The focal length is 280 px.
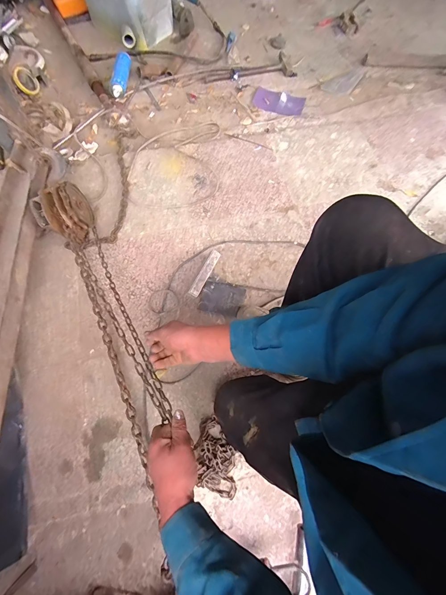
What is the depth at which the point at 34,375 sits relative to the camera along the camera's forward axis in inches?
31.66

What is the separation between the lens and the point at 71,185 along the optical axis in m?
0.89

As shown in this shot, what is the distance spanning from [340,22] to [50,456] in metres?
2.15

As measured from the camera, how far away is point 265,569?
34.1 cm

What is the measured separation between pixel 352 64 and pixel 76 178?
4.492 feet

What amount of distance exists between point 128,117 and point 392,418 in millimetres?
1371

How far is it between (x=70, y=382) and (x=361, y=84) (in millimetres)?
1639

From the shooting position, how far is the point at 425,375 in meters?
0.23

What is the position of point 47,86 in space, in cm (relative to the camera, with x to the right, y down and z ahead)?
(-76.9, -92.5, 121.9)

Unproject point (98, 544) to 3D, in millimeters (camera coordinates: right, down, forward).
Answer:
(-310, 616, 691)

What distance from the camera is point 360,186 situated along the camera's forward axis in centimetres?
101.5

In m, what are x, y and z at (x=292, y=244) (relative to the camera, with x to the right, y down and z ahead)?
(0.244, -0.185, 0.970)

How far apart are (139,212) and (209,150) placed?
1.269ft

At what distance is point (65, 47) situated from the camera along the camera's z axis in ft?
4.39

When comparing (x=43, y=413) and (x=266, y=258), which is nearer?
(x=43, y=413)

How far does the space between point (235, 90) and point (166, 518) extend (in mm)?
1490

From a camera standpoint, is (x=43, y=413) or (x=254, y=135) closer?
(x=43, y=413)

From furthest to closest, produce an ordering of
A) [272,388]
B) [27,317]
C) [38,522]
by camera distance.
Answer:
[27,317] → [38,522] → [272,388]

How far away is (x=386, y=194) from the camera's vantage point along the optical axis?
1.03m

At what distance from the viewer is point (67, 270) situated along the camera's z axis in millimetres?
917

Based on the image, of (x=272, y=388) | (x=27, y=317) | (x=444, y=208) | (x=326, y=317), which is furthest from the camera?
(x=444, y=208)

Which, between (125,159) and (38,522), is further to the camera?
(125,159)

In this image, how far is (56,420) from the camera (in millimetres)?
763
